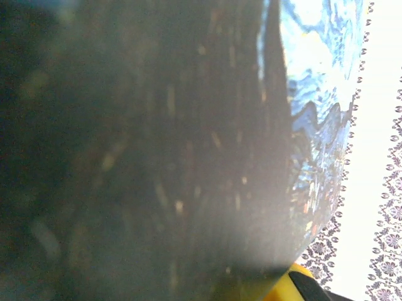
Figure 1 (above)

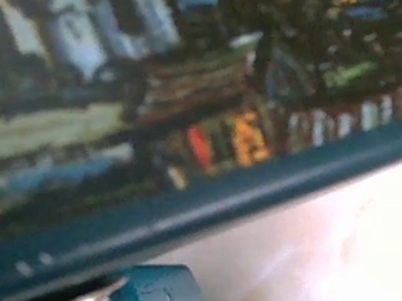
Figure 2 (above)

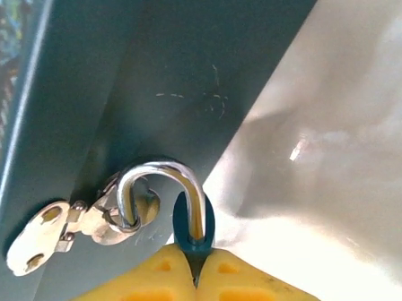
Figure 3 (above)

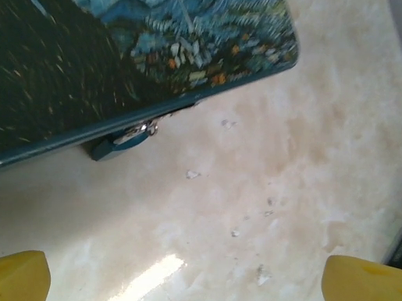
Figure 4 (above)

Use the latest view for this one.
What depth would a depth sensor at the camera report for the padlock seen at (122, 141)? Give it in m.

0.139 meters.

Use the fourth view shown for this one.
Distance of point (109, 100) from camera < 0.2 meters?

Yep.

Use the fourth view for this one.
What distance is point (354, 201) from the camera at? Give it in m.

0.334 meters.

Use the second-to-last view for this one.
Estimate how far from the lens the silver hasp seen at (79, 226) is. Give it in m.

0.081 meters.

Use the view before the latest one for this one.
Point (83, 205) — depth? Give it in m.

0.078 meters.

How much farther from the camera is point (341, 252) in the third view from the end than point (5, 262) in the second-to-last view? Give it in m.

0.060 meters.

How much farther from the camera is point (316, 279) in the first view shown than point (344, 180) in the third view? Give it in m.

0.475 meters.

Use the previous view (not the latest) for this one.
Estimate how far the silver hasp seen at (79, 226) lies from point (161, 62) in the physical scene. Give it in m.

0.042 meters.

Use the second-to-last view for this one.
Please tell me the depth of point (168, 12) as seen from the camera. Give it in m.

0.060 meters.

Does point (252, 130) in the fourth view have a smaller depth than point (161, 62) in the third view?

Nope.

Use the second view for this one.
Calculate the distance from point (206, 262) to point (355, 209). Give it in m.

0.038 meters.

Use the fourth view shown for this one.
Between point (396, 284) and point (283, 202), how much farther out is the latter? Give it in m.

0.182 meters.

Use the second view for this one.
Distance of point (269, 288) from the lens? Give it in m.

0.121 meters.

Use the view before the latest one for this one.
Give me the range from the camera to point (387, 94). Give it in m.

0.088 meters.

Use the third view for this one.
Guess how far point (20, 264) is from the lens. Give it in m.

0.072 meters.

